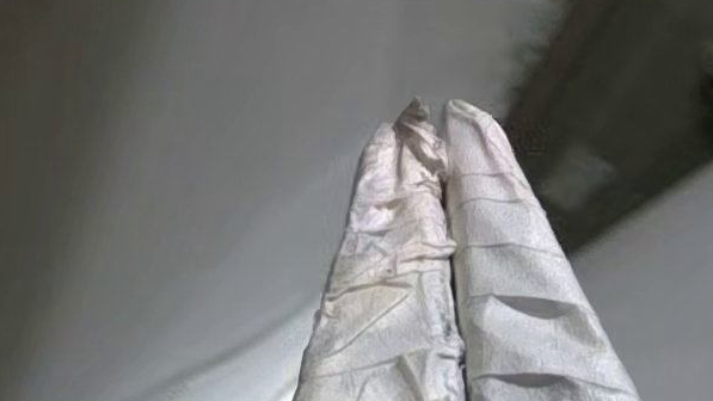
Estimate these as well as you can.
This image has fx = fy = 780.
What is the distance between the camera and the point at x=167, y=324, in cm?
26.8cm.
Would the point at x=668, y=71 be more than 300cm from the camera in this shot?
No.
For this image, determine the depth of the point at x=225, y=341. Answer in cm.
33.5cm.
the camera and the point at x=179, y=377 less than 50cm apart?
Yes.
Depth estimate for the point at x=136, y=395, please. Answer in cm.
28.4cm.
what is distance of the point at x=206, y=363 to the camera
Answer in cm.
33.1cm.
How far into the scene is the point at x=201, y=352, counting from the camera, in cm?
31.6cm.
